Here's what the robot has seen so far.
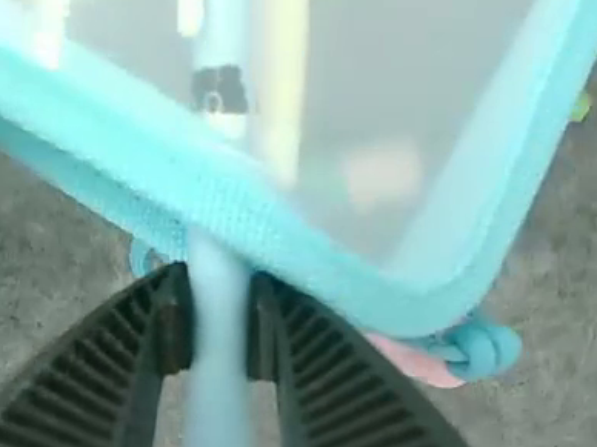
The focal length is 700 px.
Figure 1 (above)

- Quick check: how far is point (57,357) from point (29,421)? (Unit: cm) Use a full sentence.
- A string stretched from point (57,357) to point (29,421) would measure 1.3 centimeters.
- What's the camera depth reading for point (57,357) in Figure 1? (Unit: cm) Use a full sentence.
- The depth of point (57,357) in Figure 1 is 10.3 centimeters.
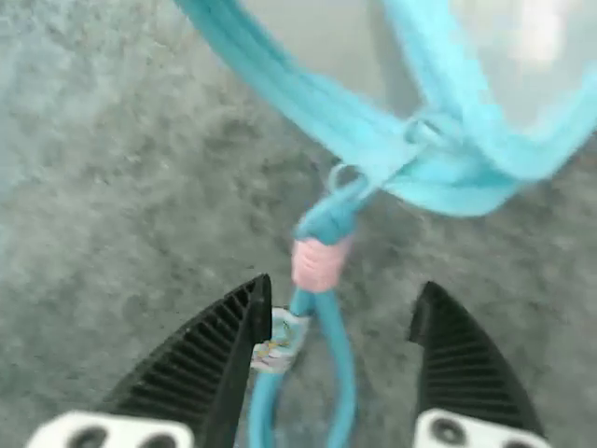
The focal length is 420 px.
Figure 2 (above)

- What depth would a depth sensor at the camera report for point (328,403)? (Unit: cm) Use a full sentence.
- Relative to the camera, point (328,403) sits at a depth of 17.9 centimeters.
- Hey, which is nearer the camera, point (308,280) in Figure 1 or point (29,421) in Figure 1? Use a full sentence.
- Between point (308,280) in Figure 1 and point (29,421) in Figure 1, the one that comes first in depth is point (29,421) in Figure 1.
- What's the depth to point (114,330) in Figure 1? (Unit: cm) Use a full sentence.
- The distance between the lens and point (114,330) in Figure 1 is 11.4 centimeters.
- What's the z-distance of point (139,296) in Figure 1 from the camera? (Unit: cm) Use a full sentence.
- The camera sees point (139,296) in Figure 1 at a depth of 12.3 centimeters.
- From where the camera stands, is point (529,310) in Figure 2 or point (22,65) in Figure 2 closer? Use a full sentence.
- Comparing point (529,310) in Figure 2 with point (22,65) in Figure 2, the nearer to the camera is point (529,310) in Figure 2.
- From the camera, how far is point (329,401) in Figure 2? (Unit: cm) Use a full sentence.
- The distance between the lens and point (329,401) in Figure 2 is 18.0 centimeters.
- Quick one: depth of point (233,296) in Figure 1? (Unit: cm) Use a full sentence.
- From the lens, point (233,296) in Figure 1 is about 13.1 centimeters away.
